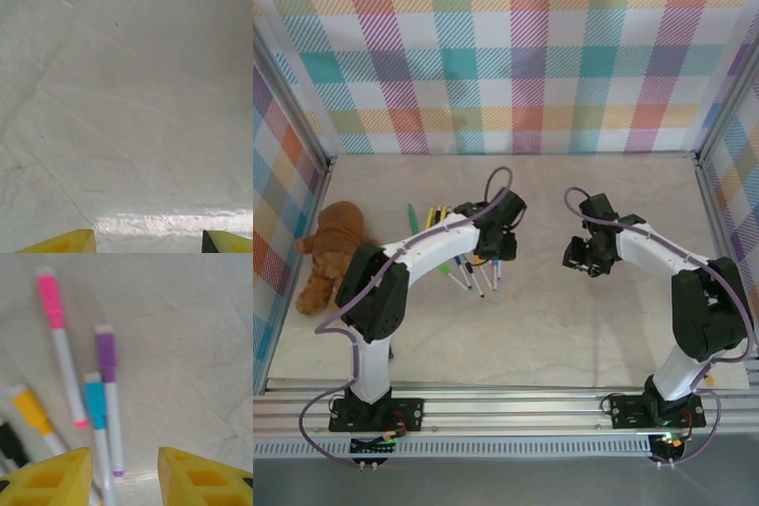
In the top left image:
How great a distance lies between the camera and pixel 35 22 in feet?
0.487

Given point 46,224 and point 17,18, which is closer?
point 17,18

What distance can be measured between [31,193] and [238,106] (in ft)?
0.370

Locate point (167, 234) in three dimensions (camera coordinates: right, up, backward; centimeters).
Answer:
(1.9, -4.9, -15.4)

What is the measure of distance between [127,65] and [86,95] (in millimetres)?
24

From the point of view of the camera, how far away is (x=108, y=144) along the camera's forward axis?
15.2cm

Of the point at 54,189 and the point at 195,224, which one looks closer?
the point at 195,224

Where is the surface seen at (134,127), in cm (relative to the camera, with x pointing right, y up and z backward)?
(0.4, 0.0, -14.5)

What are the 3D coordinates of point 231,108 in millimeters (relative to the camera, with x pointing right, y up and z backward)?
(40, 7, -128)

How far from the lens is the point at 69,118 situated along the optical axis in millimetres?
156

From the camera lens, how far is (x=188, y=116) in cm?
13.5

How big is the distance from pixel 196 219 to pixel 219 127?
4.4cm

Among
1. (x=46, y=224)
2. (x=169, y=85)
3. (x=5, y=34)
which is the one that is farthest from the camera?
(x=46, y=224)

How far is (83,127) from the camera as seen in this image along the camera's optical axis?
0.507 ft

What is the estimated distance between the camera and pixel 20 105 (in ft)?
0.538

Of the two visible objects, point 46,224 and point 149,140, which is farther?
point 46,224

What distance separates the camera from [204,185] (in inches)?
5.54

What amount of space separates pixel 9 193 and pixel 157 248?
0.083 meters

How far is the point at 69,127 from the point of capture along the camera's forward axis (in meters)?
0.157

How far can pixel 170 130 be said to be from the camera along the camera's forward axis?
0.139m

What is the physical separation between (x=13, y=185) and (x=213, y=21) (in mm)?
129

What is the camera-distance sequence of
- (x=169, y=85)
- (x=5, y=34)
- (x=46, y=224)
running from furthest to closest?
(x=46, y=224) → (x=5, y=34) → (x=169, y=85)

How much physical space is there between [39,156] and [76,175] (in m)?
0.022
